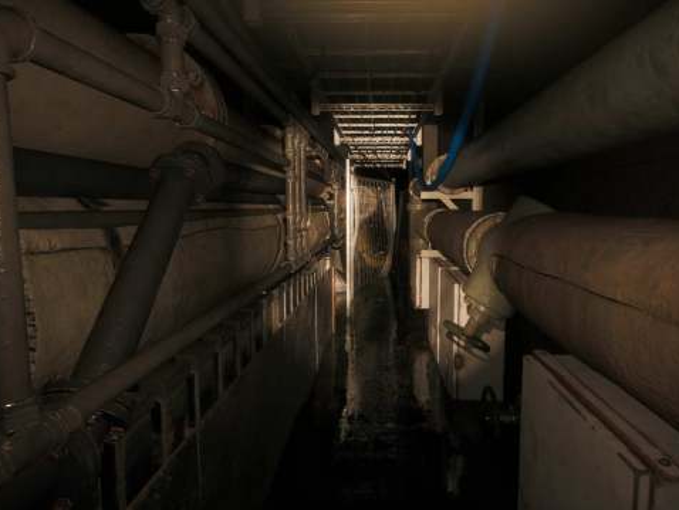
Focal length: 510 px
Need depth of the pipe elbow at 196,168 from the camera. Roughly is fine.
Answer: 122cm
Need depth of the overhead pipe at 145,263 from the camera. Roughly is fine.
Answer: 103cm
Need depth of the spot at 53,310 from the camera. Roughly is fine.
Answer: 97cm
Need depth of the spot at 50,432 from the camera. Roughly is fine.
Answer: 80cm
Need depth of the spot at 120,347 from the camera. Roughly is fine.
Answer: 97cm
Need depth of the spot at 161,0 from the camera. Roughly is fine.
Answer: 111cm
